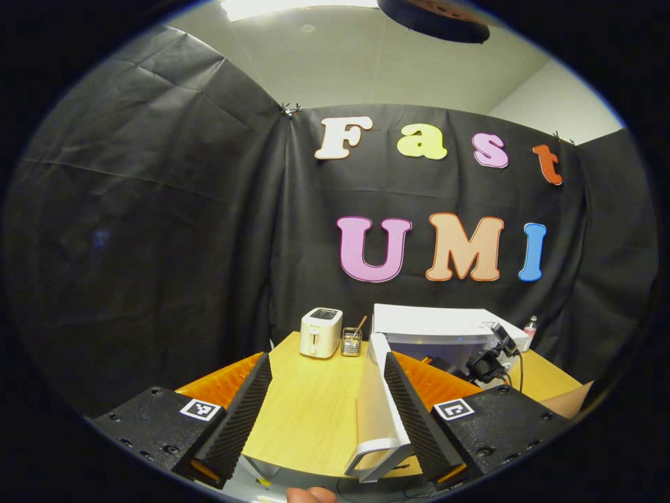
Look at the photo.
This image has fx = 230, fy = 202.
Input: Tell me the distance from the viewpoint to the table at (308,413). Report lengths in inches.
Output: 15.4 inches
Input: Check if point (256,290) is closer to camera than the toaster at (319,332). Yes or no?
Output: No
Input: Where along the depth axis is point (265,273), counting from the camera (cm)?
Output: 91.0 centimeters
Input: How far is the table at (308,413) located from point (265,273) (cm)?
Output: 65.5 centimeters
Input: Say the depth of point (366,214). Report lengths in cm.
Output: 90.8 centimeters
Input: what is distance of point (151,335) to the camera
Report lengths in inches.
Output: 15.7 inches
